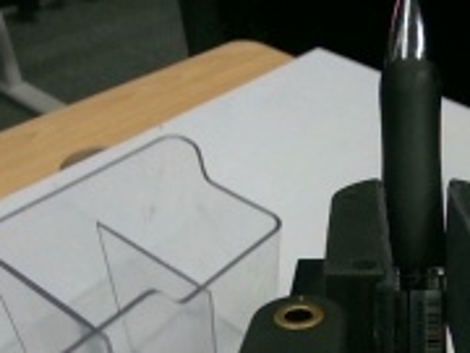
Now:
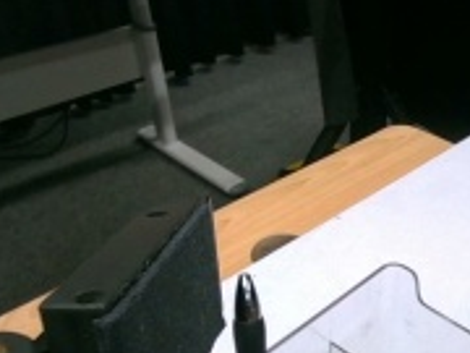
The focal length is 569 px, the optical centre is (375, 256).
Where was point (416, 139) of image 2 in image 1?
[260, 55]
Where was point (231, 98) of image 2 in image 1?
[87, 37]
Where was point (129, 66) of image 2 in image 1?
out of view
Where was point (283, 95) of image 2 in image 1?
[147, 36]
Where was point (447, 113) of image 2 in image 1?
hidden
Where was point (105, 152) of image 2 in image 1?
out of view
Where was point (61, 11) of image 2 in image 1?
out of view
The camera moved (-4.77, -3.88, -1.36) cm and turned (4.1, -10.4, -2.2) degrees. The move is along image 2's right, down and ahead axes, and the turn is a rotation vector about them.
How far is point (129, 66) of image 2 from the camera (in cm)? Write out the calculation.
In image 1: out of view, so can't triangulate
Estimated depth ≈ 164.1 cm
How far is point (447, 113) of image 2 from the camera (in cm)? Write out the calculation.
In image 1: hidden, so can't triangulate
Estimated depth ≈ 127.9 cm
